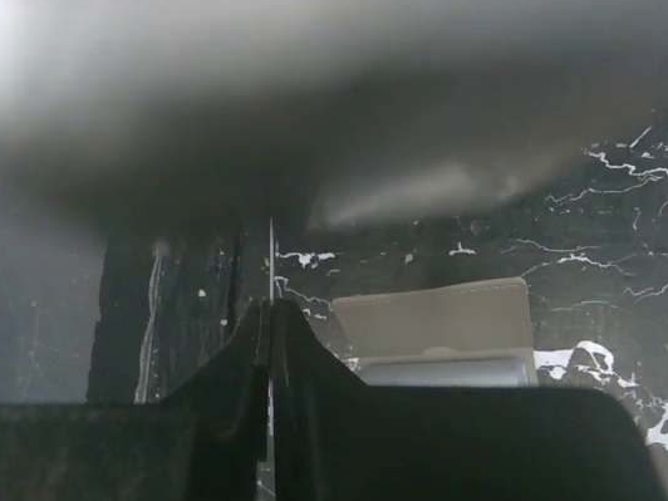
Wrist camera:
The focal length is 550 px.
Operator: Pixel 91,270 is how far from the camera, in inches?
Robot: The depth is 17.5 inches.
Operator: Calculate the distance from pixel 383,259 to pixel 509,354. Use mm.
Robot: I get 101 millimeters.
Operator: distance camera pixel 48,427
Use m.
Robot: That's 0.031 meters.
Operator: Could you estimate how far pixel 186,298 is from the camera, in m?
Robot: Looks like 0.417 meters.
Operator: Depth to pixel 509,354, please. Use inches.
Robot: Close to 13.1 inches.
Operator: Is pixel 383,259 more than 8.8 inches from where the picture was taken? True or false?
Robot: true
